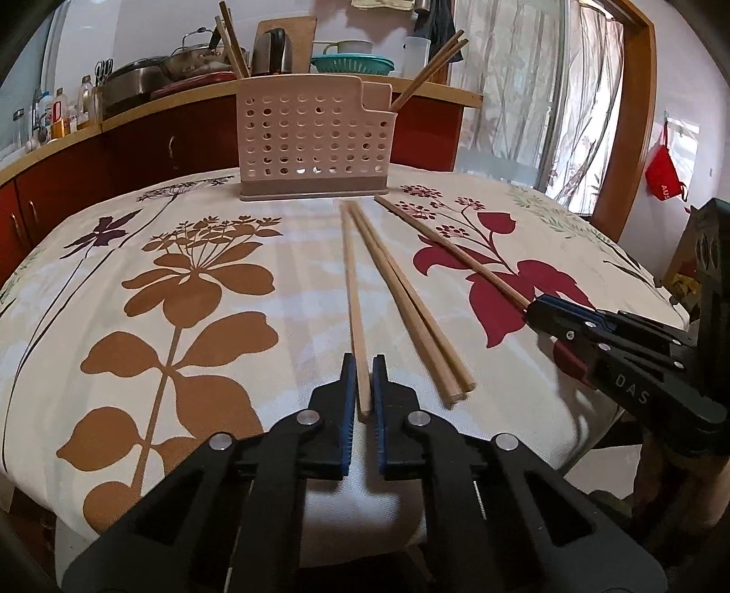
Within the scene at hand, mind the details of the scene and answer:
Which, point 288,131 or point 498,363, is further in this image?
point 288,131

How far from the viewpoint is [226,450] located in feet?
0.206

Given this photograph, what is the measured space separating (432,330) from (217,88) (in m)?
0.729

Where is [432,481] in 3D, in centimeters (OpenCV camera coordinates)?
(1.6, 4.5, 5.5)

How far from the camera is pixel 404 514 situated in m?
0.077

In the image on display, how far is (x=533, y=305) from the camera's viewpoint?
0.525ft

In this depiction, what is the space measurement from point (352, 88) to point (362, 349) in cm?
26.4

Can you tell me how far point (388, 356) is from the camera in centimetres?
13.8

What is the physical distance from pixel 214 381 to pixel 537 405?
160 mm

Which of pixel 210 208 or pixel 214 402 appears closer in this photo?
pixel 214 402

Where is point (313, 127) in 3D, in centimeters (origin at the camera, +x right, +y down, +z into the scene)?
(-5.5, -17.7, 25.9)

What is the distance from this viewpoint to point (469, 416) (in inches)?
4.44

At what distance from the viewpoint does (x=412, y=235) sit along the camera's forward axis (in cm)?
24.8

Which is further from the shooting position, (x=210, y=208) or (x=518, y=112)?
(x=518, y=112)

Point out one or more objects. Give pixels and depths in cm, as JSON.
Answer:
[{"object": "pale wooden chopstick", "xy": [354, 292], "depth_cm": 17.3}, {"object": "beige perforated plastic utensil holder", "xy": [315, 142], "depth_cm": 26.9}]

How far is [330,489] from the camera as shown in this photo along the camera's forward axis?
0.084 meters

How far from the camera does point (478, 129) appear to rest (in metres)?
1.191

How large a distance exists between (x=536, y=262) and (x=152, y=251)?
361 millimetres
